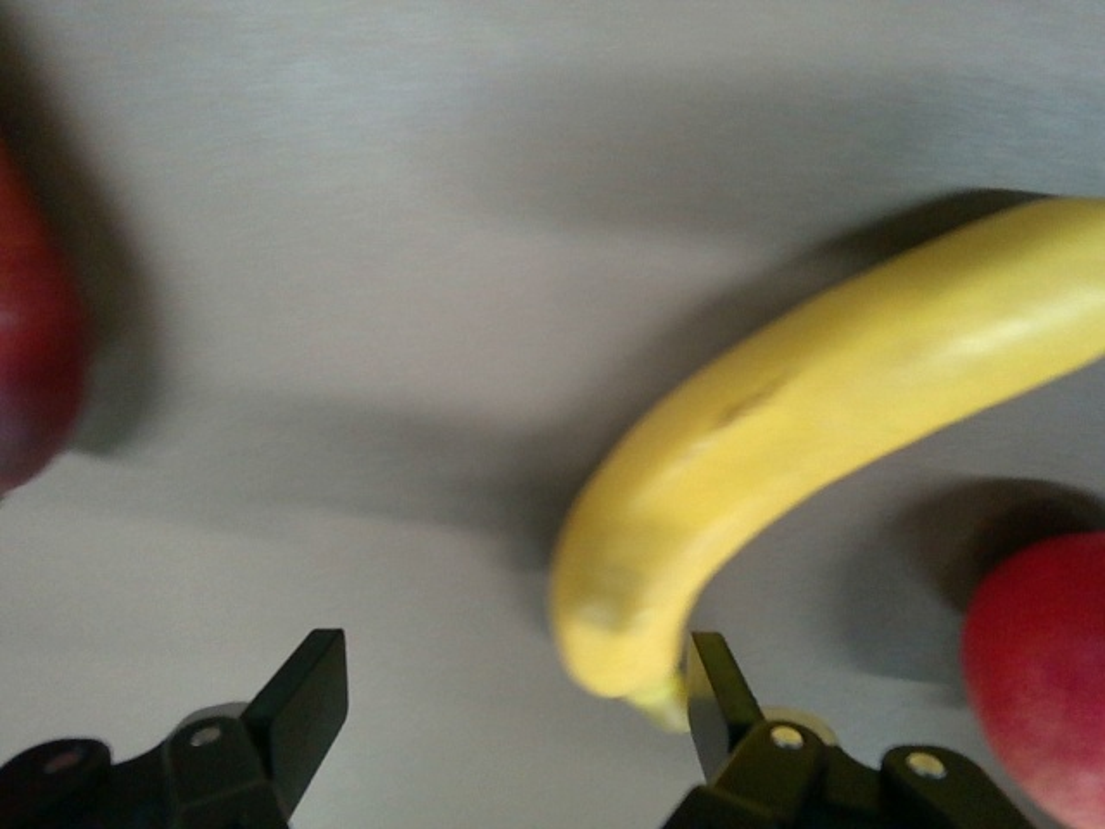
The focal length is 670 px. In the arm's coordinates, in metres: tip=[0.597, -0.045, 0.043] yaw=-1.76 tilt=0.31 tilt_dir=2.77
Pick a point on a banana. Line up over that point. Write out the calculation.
Banana: at (988, 311)
Going straight down, the gripper lands at: (534, 553)
Gap right in the image ≈ 0.102 m
Gap up in the image ≈ 0.087 m
Image right, in the arm's axes = (cos(yaw), sin(yaw)) = (cos(-1.76), sin(-1.76)) = (-0.188, -0.982)
Image up, in the arm's axes = (-sin(yaw), cos(yaw)) = (0.982, -0.188)
Move = gap right · image right + gap up · image up = 0.102 · (-0.188, -0.982) + 0.087 · (0.982, -0.188) = (0.066, -0.117) m
Goal = tip + move = (0.597, -0.045) + (0.066, -0.117) = (0.663, -0.162) m
Distance to move = √(0.066² + (-0.117)²) = 0.134 m
Lined up before the move (within 0.02 m)? 0.134 ≥ 0.02, so no
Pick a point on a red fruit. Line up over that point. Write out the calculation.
Red fruit: at (1033, 634)
Going straight down, the gripper lands at: (534, 553)
Gap right in the image ≈ 0.126 m
Gap up in the image ≈ 0.008 m, after correcting for the viewing angle (in raw pixels, the point is below the landing spot)
Image right, in the arm's axes = (cos(yaw), sin(yaw)) = (cos(-1.76), sin(-1.76)) = (-0.188, -0.982)
Image up, in the arm's axes = (-sin(yaw), cos(yaw)) = (0.982, -0.188)
Move = gap right · image right + gap up · image up = 0.126 · (-0.188, -0.982) + 0.008 · (0.982, -0.188) = (-0.016, -0.125) m
Goal = tip + move = (0.597, -0.045) + (-0.016, -0.125) = (0.581, -0.170) m
Distance to move = √((-0.016)² + (-0.125)²) = 0.126 m
Lined up before the move (within 0.02 m)? 0.126 ≥ 0.02, so no
